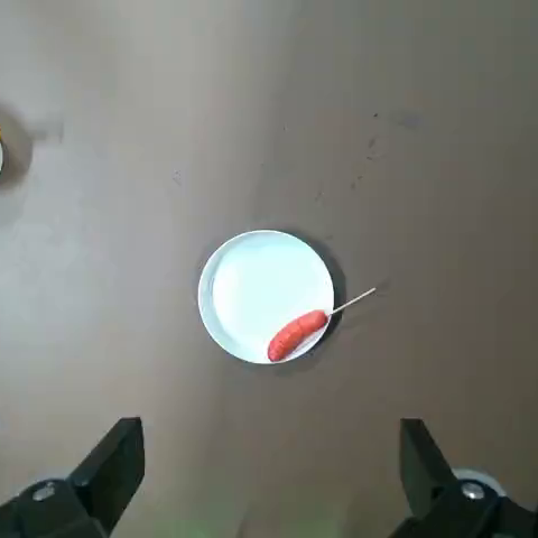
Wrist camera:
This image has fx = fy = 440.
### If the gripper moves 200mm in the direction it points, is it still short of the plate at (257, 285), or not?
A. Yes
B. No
A. Yes

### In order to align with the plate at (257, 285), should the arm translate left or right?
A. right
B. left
B. left

